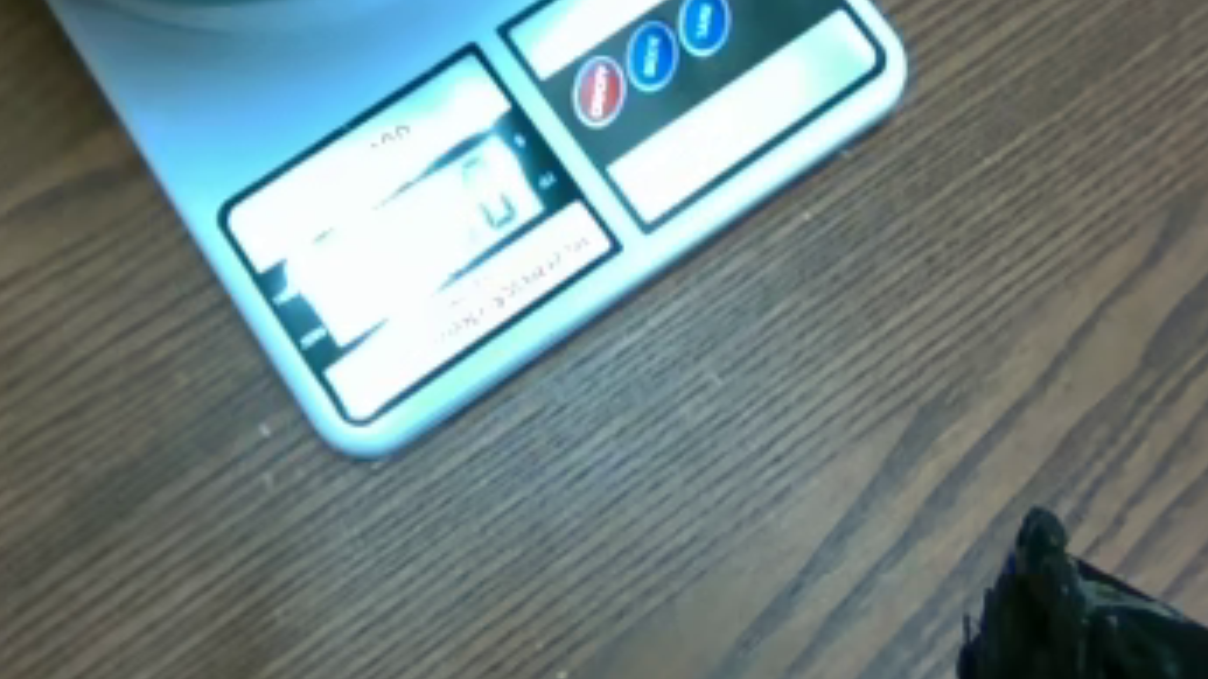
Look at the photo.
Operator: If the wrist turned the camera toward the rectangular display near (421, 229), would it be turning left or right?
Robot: left
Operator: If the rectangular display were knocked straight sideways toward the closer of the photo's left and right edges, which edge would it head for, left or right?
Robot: left
